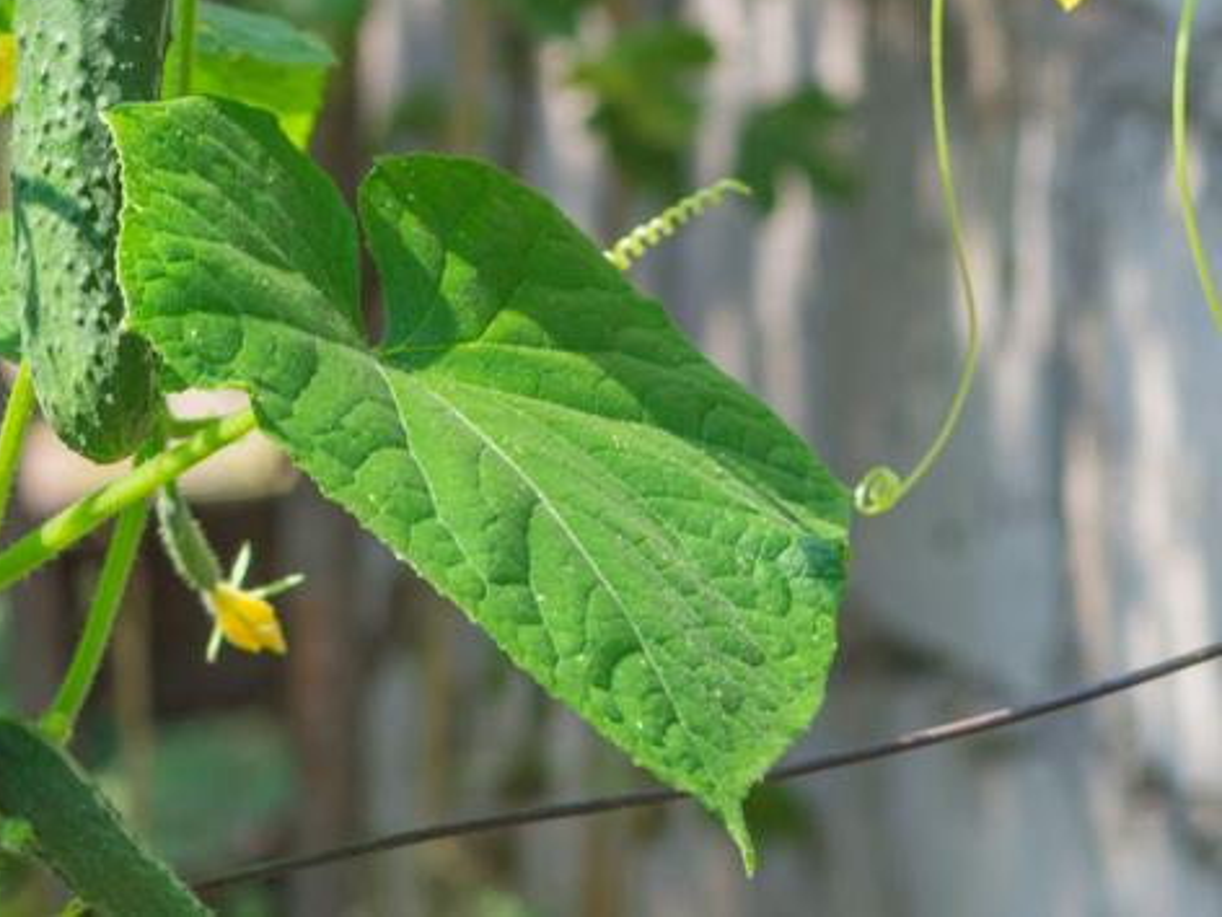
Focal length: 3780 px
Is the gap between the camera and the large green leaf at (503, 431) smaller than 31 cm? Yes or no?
No
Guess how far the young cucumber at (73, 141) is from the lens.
Maybe 65.3 cm.
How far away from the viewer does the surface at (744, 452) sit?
Around 68.0 cm.
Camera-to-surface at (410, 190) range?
Roughly 68.6 cm.
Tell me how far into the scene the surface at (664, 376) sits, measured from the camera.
It's about 68.8 cm away.
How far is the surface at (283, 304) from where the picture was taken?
Its depth is about 63.0 cm.
